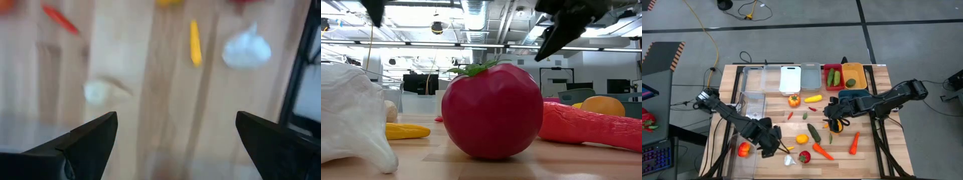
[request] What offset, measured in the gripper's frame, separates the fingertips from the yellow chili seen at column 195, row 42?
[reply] 0.038 m to the right; 0.042 m up; 0.153 m forward
